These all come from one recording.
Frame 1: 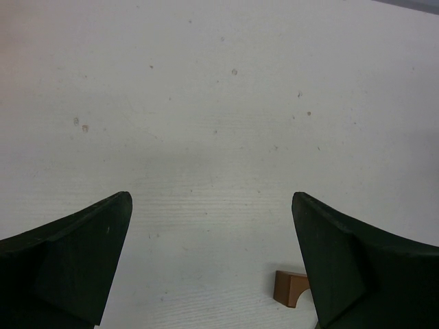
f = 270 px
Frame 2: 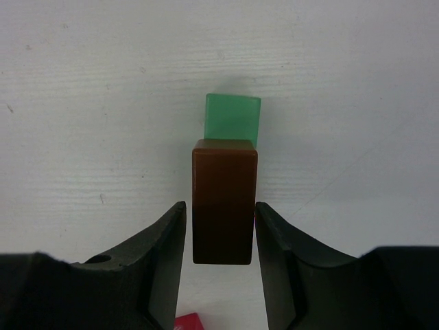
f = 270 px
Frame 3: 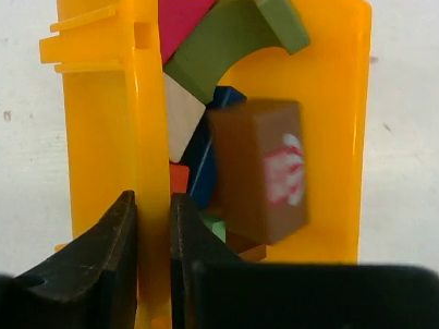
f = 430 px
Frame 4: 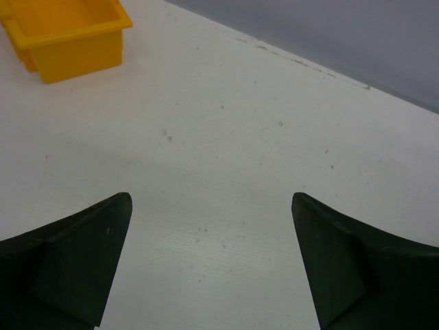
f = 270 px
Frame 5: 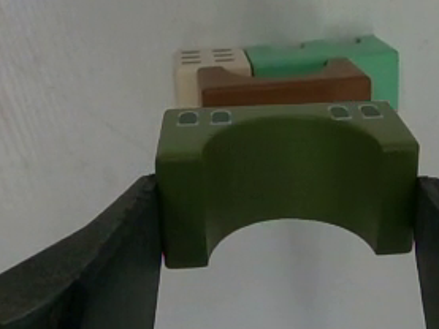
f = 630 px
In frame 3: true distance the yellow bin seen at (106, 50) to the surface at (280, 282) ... 12 centimetres
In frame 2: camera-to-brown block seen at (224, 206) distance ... 13 centimetres
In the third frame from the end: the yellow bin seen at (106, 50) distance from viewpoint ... 13 centimetres
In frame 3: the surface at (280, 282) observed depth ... 3 centimetres
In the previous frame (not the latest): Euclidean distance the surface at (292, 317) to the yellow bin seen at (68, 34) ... 42 centimetres
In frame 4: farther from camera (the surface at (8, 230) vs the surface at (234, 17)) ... the surface at (234, 17)
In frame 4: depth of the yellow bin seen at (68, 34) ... 29 centimetres
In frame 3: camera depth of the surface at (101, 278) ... 7 centimetres
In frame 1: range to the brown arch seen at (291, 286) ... 26 centimetres
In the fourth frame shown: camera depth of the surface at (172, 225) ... 32 centimetres
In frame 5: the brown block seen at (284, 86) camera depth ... 21 centimetres
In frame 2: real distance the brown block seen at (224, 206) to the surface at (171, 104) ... 8 centimetres
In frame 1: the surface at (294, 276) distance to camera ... 26 centimetres
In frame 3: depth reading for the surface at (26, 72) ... 30 centimetres
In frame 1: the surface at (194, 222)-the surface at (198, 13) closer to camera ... the surface at (194, 222)
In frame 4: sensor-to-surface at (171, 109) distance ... 38 centimetres
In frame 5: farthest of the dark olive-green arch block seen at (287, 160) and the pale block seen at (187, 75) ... the pale block
